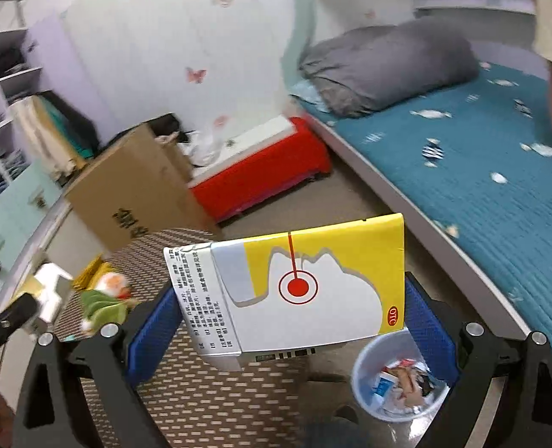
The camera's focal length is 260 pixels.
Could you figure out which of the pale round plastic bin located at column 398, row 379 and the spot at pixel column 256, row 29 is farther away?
the spot at pixel column 256, row 29
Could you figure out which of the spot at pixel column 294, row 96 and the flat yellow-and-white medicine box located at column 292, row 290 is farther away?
the spot at pixel column 294, row 96
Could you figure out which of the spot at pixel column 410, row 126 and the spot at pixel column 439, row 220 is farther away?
the spot at pixel column 410, row 126
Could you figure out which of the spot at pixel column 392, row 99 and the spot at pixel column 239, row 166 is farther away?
the spot at pixel column 239, row 166
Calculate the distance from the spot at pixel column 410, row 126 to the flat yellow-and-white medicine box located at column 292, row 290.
approx. 99.5 cm
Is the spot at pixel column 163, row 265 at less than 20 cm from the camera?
no
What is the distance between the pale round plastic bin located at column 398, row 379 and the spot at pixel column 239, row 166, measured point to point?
approx. 123.4 cm
